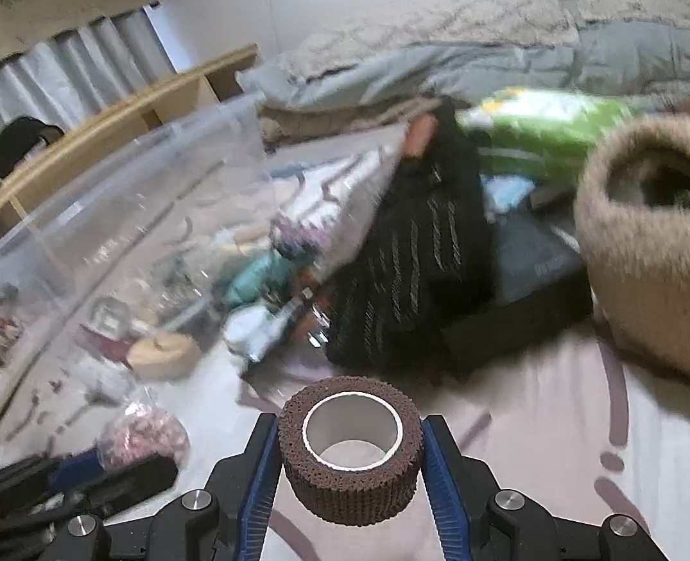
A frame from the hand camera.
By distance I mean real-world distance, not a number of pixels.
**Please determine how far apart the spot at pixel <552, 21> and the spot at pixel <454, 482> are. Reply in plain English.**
874 mm or so.

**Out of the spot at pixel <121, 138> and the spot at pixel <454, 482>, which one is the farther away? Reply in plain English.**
The spot at pixel <121, 138> is further away.

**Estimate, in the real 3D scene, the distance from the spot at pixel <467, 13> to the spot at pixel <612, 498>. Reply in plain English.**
It's about 877 mm.

